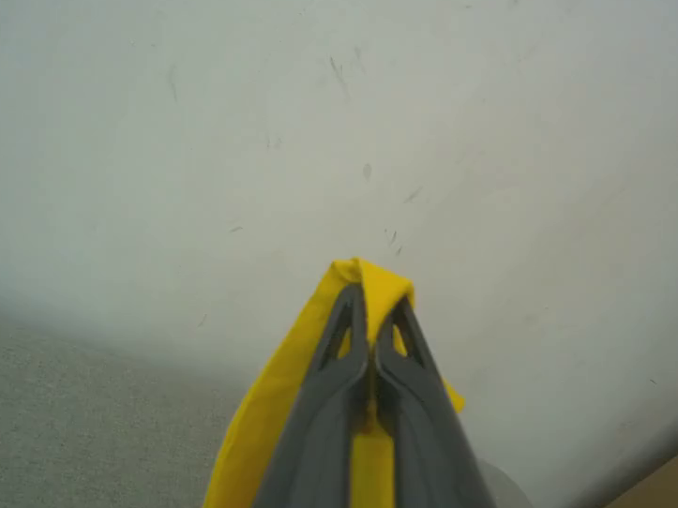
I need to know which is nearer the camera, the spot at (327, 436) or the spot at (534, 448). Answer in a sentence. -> The nearer to the camera, of the spot at (327, 436) and the spot at (534, 448), is the spot at (327, 436).
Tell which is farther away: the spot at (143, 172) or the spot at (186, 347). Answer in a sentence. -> Comparing how far the spot at (143, 172) and the spot at (186, 347) are from the camera, the farther is the spot at (186, 347).
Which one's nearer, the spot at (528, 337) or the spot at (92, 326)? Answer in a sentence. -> Comparing how far the spot at (528, 337) and the spot at (92, 326) are from the camera, the nearer is the spot at (92, 326).
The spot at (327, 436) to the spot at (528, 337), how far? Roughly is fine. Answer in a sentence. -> Between the spot at (327, 436) and the spot at (528, 337), the distance is 27 inches.
